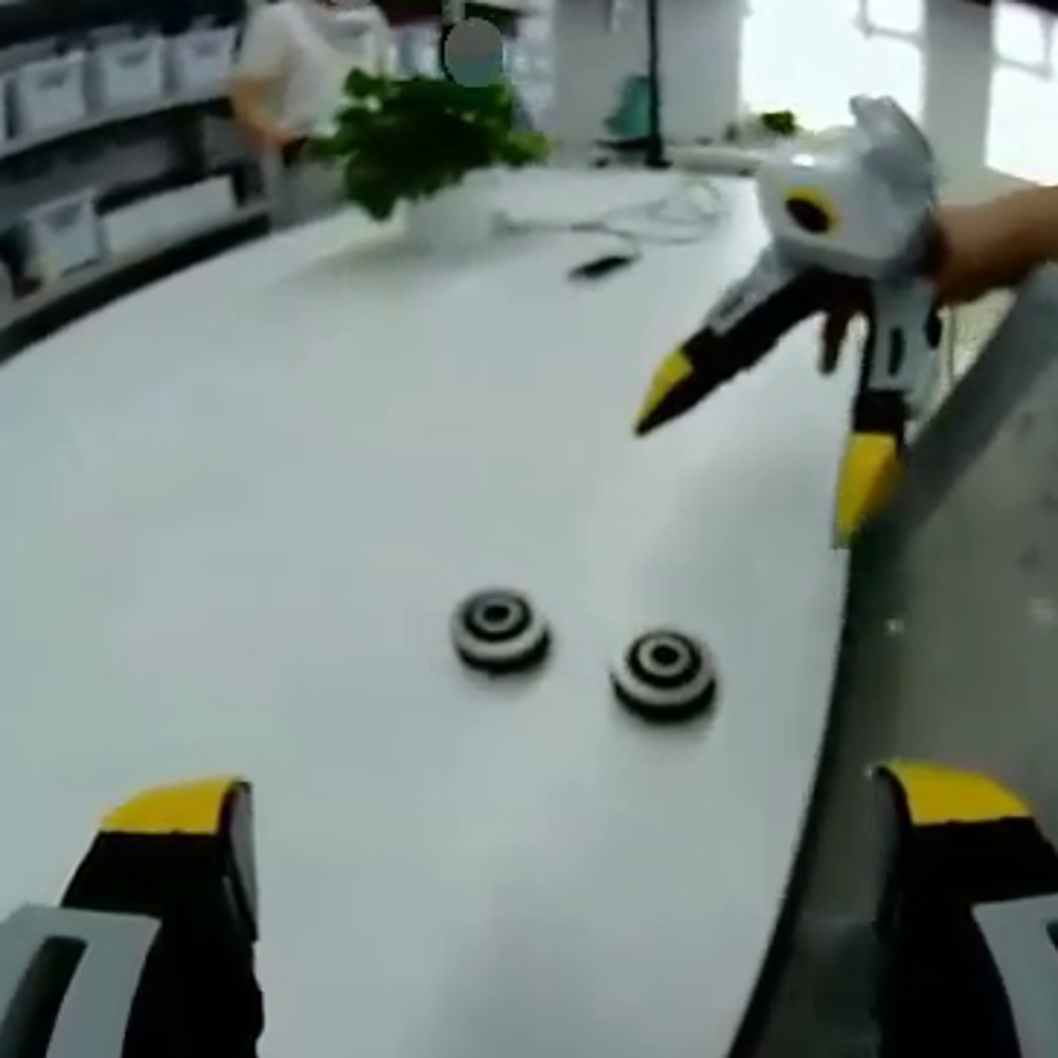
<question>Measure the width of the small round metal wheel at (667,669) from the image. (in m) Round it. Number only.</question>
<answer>0.04</answer>
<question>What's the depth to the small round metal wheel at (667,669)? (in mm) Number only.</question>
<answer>238</answer>
